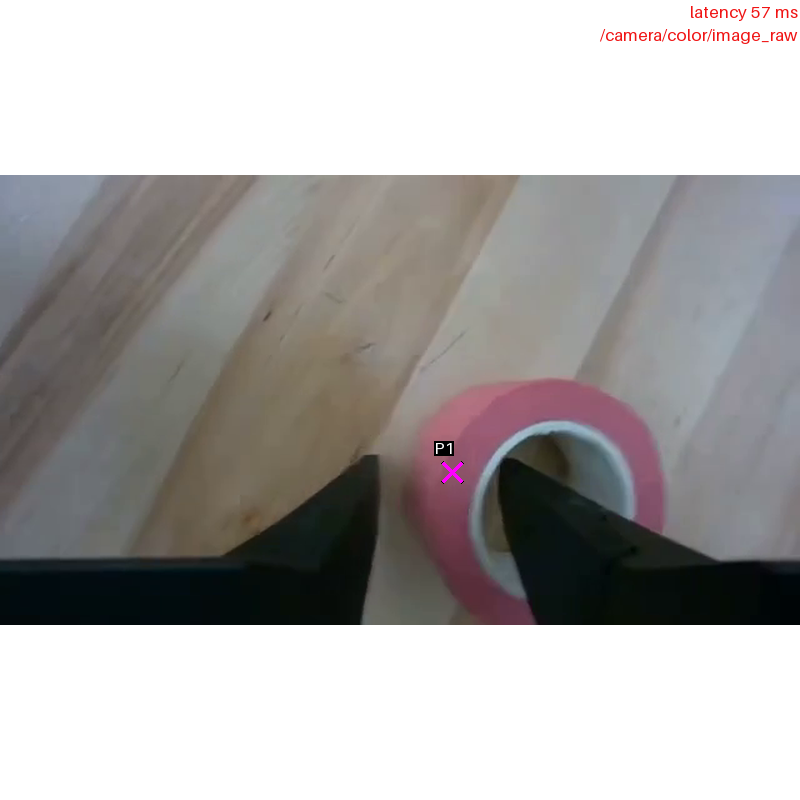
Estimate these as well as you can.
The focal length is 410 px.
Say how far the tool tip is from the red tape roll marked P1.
1.5 centimeters
